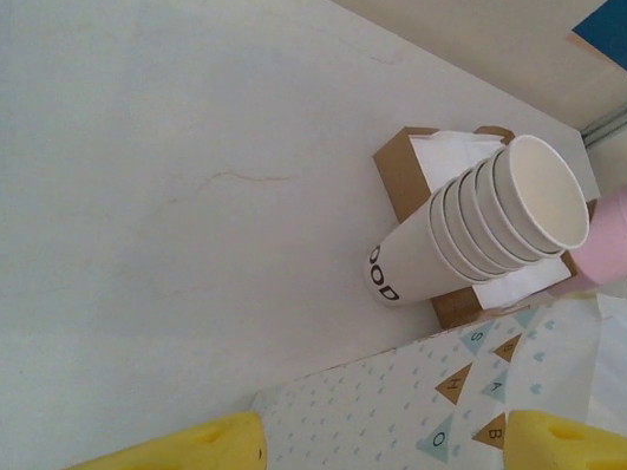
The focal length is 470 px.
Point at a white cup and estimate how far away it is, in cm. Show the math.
Location: (540, 196)
Endpoints: (509, 144), (572, 248)
Apparent span = √((572 − 509)² + (248 − 144)²) = 122 px
Physical span ≈ 8.2 cm
Distance = focal length × physical span ÷ apparent span = 470 × 8.2 ÷ 122 = 31.6 cm
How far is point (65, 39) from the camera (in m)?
0.35
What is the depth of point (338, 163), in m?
0.48
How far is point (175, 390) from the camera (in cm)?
31.0
